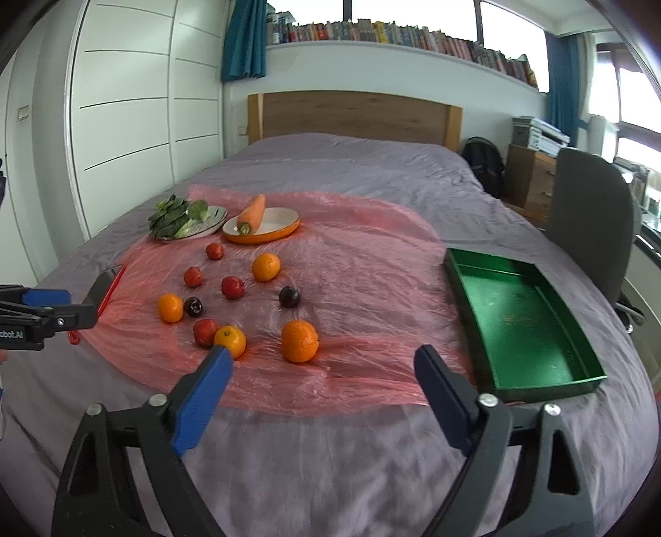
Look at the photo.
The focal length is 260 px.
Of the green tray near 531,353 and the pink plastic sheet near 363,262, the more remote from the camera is the pink plastic sheet.
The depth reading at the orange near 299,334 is 25.6 cm.
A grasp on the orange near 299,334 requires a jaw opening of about 3.9 cm.
